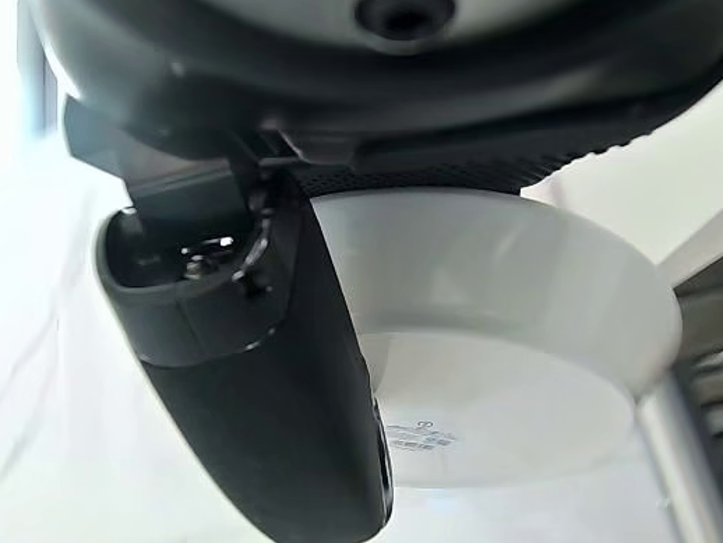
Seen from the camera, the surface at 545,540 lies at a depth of 48.0 cm.
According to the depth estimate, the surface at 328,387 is 6.4 cm from the camera.
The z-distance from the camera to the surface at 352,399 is 6.9 cm.
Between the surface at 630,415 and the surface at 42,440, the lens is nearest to the surface at 630,415.
